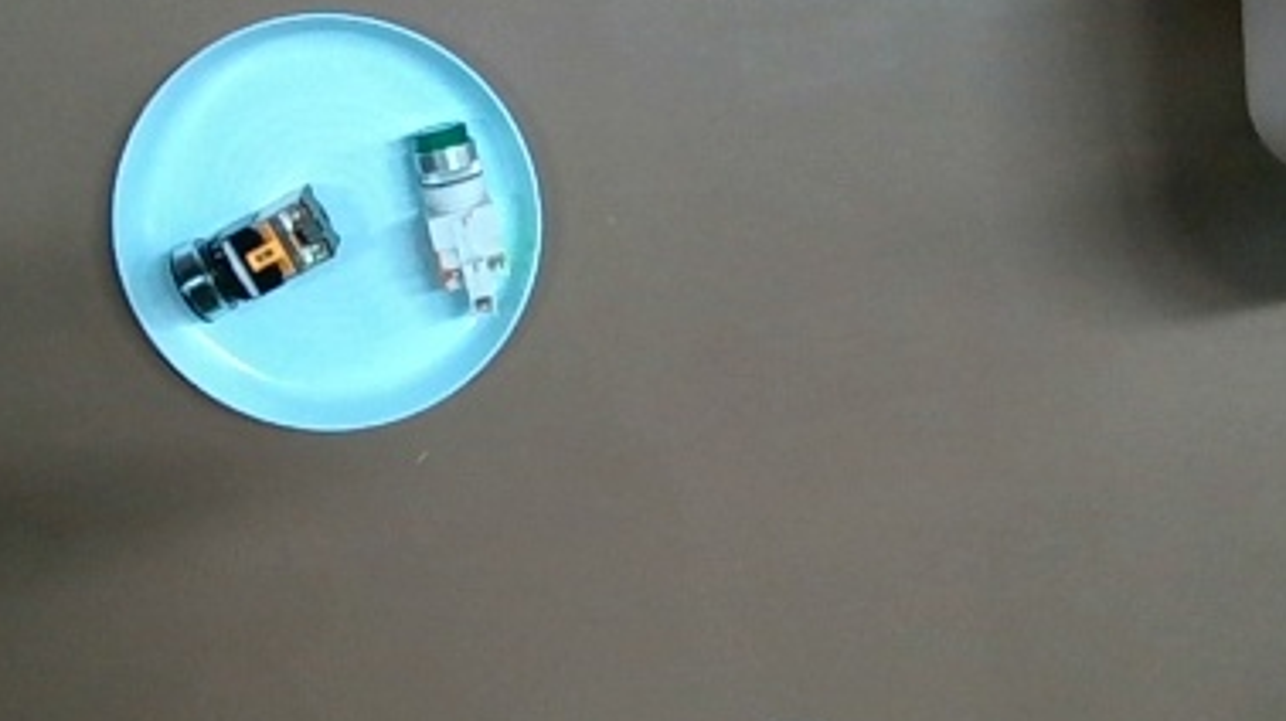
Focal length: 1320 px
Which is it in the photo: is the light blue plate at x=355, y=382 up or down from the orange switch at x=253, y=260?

Down.

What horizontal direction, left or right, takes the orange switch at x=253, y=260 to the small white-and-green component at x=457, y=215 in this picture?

Right.

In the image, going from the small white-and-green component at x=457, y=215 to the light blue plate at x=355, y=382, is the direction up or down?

Down.

